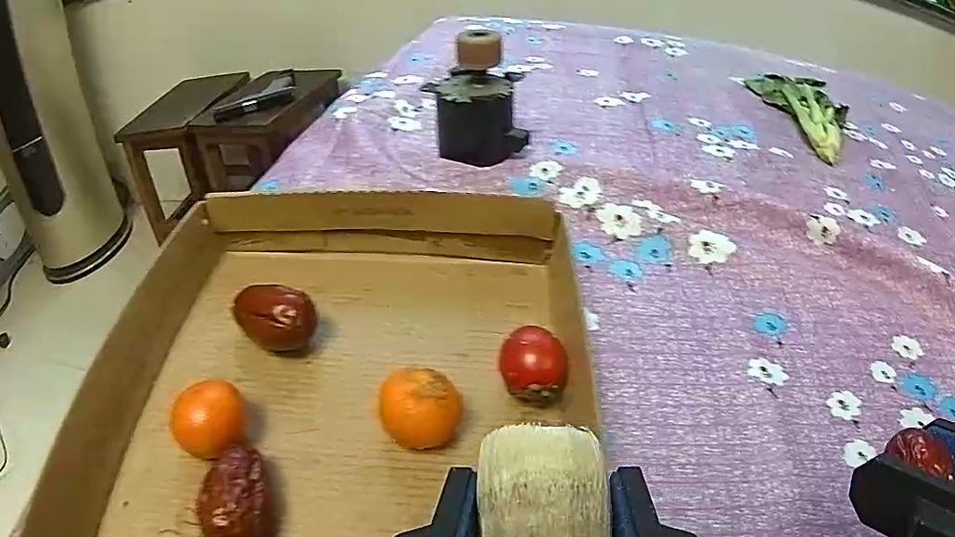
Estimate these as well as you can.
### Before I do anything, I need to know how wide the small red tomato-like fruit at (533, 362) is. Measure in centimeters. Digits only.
3.0

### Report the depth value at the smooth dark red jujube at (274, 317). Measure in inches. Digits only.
9.0

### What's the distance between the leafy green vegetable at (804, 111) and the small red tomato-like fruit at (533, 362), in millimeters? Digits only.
424

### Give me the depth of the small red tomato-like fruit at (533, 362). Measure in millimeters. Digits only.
231

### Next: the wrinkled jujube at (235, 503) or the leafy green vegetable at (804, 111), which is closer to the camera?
wrinkled jujube

